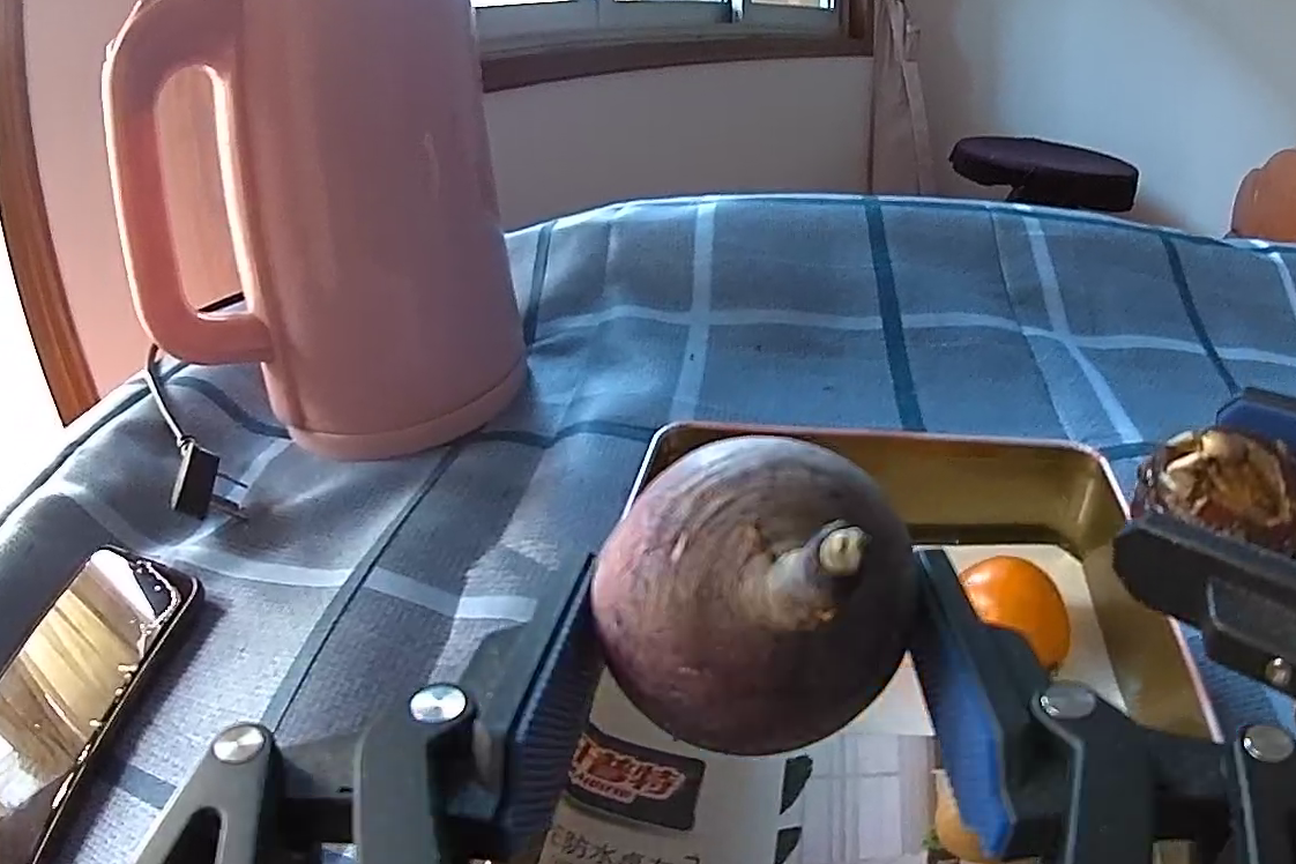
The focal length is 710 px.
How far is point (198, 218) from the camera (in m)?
0.63
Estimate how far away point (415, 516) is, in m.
0.25
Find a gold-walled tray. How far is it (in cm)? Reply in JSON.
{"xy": [958, 457], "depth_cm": 22.6}
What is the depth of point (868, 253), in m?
0.41
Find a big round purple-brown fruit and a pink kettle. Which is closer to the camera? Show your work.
Big round purple-brown fruit: pixel (752, 595), depth ≈ 8.8 cm
Pink kettle: pixel (335, 198), depth ≈ 24.7 cm
Comparison: 8.8 < 24.7
Closer to the camera: big round purple-brown fruit
